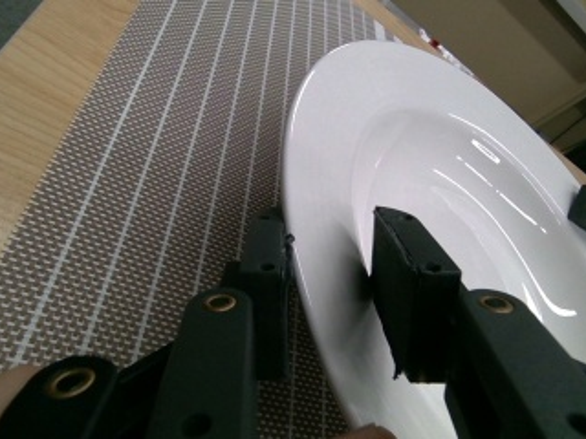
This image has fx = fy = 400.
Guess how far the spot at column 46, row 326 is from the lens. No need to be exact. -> ~10 cm
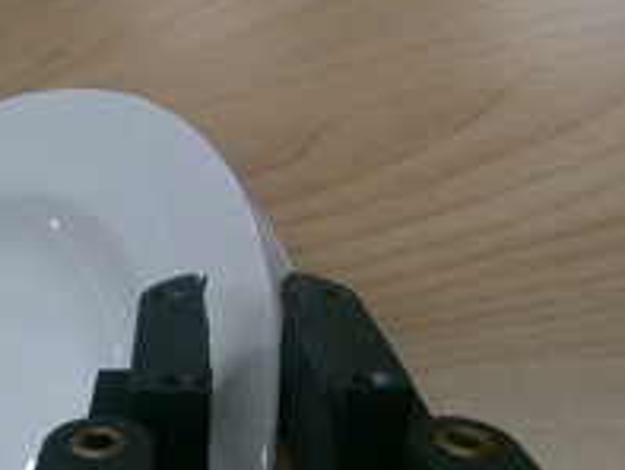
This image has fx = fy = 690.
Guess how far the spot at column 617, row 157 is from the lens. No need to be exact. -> ~18 cm
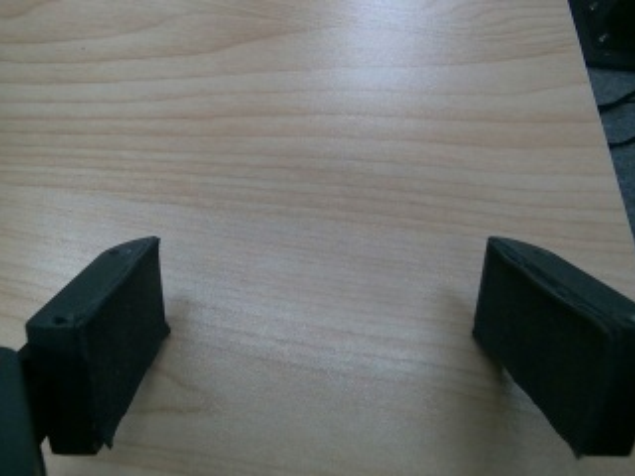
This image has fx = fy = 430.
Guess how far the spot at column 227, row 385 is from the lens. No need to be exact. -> ~10 cm
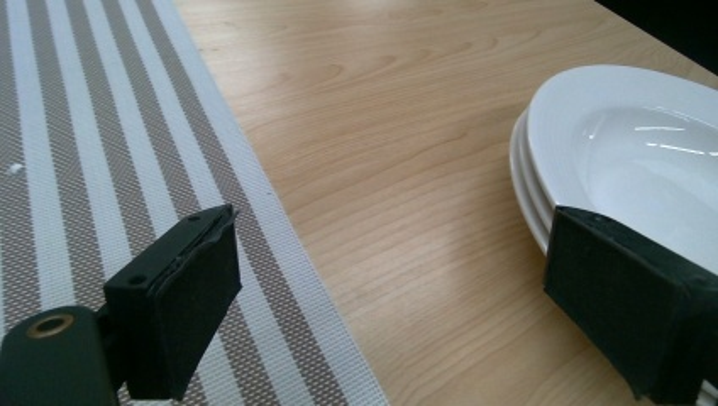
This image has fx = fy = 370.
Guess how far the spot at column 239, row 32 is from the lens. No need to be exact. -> ~28 cm
